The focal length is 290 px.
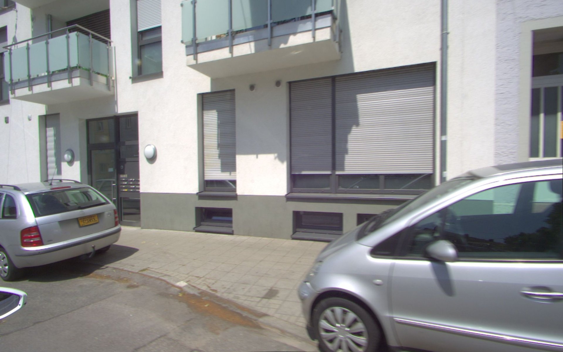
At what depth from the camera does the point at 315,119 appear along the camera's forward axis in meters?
6.18

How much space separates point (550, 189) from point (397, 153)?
3.81 m

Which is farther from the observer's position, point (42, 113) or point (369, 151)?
point (42, 113)

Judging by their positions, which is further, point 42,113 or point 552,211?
point 42,113

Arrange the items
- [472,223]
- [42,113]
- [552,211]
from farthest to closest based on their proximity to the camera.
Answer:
[42,113]
[472,223]
[552,211]

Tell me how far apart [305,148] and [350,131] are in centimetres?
101

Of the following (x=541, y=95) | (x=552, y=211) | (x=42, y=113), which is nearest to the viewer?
(x=552, y=211)

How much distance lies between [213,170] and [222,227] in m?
1.37

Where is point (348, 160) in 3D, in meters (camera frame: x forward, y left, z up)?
(5.93, -1.37, 0.42)

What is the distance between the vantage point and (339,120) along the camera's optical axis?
5971 mm

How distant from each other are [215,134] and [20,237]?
4107 mm

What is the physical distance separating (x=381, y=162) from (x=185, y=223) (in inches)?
193

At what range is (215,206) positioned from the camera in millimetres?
6944

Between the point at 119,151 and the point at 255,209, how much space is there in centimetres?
479

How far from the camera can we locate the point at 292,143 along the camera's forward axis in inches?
252

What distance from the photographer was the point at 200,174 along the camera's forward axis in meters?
7.20

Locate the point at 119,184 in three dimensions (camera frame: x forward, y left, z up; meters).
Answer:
(8.40, 4.75, -0.10)

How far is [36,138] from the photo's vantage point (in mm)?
9555

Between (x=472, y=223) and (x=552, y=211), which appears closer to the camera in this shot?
(x=552, y=211)

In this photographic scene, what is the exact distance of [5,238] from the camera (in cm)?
434

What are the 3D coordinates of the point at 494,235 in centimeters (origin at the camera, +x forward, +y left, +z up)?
(300, -221, -54)

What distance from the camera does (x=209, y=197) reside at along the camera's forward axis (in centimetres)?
700

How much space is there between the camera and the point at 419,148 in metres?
5.44
